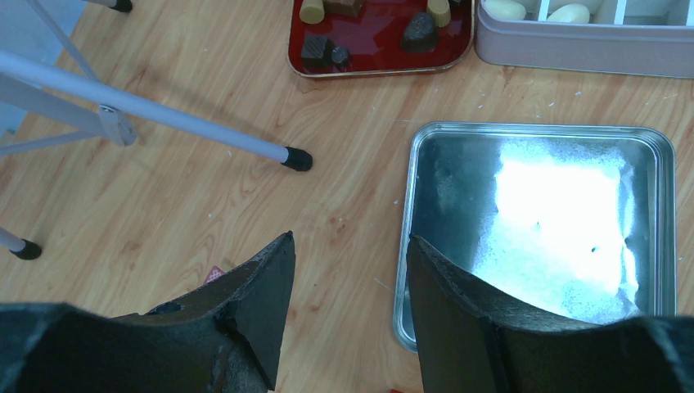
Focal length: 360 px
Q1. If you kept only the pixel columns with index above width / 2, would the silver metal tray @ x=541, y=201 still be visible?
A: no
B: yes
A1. B: yes

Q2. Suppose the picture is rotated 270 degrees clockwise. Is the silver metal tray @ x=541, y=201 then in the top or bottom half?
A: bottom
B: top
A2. B: top

